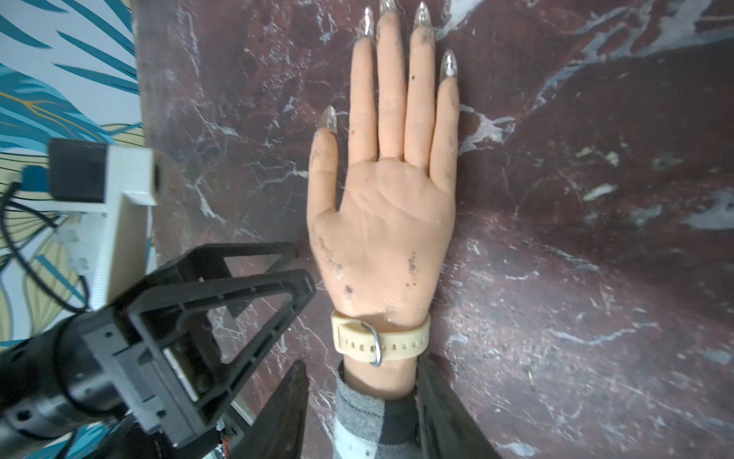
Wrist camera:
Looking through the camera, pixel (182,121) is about 14.0 inches away.
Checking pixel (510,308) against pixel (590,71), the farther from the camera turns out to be pixel (510,308).
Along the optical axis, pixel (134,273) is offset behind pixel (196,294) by 1.6 inches.
